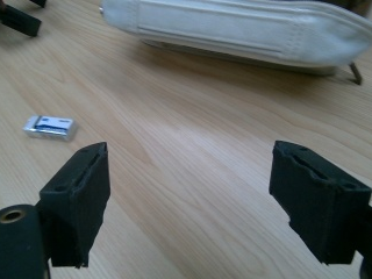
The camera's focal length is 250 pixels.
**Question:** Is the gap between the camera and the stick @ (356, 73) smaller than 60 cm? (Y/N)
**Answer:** Y

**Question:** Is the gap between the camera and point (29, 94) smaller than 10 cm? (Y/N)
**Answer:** N

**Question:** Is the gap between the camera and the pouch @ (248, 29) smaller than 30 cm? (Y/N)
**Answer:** Y

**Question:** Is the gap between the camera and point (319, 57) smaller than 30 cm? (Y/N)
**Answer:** Y

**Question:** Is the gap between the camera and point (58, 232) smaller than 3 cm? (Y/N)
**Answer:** N

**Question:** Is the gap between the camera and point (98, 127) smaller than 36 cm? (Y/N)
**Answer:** Y

